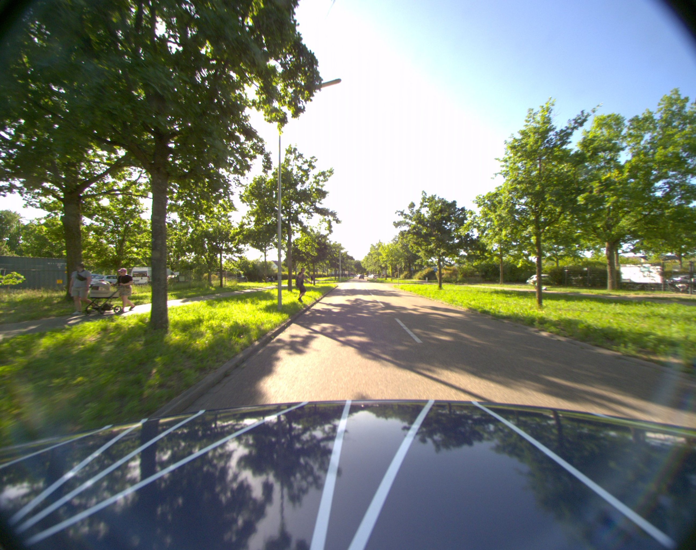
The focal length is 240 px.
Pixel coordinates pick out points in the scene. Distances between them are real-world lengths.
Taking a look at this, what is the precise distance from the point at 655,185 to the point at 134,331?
25348 millimetres

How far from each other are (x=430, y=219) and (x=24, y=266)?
3366cm

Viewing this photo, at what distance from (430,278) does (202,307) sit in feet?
162

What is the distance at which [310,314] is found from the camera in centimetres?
1050

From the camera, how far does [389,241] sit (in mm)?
57628

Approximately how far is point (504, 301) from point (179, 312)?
56.2 ft

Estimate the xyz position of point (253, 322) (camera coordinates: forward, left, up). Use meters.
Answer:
(7.56, 2.96, -1.39)

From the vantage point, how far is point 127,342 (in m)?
5.30

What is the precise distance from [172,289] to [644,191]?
111 feet

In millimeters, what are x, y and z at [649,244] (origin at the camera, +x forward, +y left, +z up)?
(18373, -22579, 2491)

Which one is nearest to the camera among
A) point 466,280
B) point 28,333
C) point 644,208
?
point 28,333

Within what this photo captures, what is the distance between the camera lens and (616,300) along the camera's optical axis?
14.6 m

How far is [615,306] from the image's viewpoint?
1122cm

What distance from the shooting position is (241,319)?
8370mm

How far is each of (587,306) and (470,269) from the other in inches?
1441

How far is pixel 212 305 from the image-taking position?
11152mm

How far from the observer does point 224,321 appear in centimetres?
773

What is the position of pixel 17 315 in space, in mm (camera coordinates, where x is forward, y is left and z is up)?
(8483, 11520, -1293)

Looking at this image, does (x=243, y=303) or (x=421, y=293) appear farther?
(x=421, y=293)

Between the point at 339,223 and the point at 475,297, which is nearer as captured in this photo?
the point at 475,297

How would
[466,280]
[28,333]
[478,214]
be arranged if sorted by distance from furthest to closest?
[466,280] → [478,214] → [28,333]

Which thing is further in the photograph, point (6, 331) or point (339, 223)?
point (339, 223)

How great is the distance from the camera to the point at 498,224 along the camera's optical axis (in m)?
12.0
